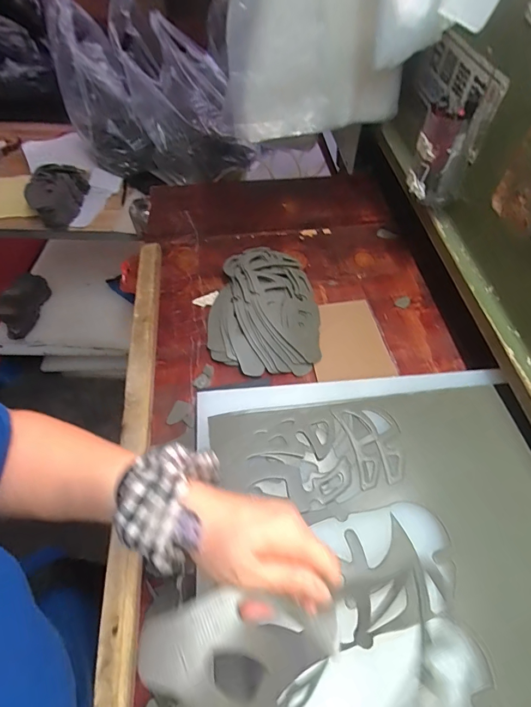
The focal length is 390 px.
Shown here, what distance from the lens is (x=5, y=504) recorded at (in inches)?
11.97

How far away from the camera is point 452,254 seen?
0.564m

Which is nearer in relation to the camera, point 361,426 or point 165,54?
point 361,426

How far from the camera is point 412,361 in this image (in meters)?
0.577

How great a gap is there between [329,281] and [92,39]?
0.919 metres

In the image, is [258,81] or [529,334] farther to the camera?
[258,81]

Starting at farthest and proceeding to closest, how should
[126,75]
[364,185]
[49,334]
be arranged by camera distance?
[49,334]
[126,75]
[364,185]

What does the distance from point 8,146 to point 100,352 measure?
0.703m

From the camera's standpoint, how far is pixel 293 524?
262 millimetres

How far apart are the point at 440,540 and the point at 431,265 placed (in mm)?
459

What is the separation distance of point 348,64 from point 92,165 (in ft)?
3.012

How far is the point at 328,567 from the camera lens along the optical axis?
25.2 cm

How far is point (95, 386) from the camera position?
1.584 m

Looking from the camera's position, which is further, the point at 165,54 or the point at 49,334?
the point at 49,334

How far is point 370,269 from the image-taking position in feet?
2.246

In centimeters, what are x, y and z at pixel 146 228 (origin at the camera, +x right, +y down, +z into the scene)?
(-24.0, -25.2, 78.3)

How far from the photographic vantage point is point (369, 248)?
0.724m

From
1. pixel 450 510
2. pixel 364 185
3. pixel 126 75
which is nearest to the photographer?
pixel 450 510

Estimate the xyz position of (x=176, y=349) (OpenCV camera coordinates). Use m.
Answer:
(-0.134, -0.005, 0.587)

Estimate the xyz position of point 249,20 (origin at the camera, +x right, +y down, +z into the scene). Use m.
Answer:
(-0.020, -0.406, 0.474)

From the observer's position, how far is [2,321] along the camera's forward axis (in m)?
1.262

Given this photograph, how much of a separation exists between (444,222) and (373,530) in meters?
0.450

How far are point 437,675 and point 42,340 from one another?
1.433 metres
